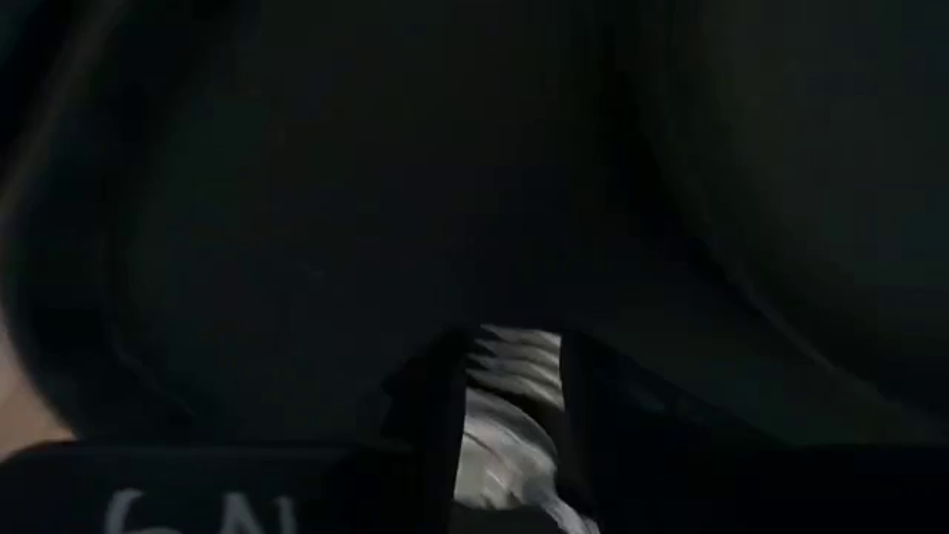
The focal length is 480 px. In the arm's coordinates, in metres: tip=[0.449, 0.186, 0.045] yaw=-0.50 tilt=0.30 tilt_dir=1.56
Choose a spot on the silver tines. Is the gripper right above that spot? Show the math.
Silver tines: at (516, 356)
Going straight down, the gripper lands at: (530, 320)
Offset right in the picture ≈ -0.003 m
Offset up in the picture ≈ -0.011 m
Picture right, in the arm's axes = (cos(yaw), sin(yaw)) = (cos(-0.50), sin(-0.50)) = (0.878, -0.479)
Picture up, in the arm's axes = (-sin(yaw), cos(yaw)) = (0.479, 0.878)
Move = offset right * picture right + offset up * picture up = -0.003 * (0.878, -0.479) + (-0.011) * (0.479, 0.878) = (-0.008, -0.008) m
New position = tip + move = (0.449, 0.186) + (-0.008, -0.008) = (0.441, 0.178) m
Distance to move = sqrt((-0.008)^2 + (-0.008)^2) = 0.011 m
Lined up (within 0.02 m)? 0.011 < 0.02, so yes
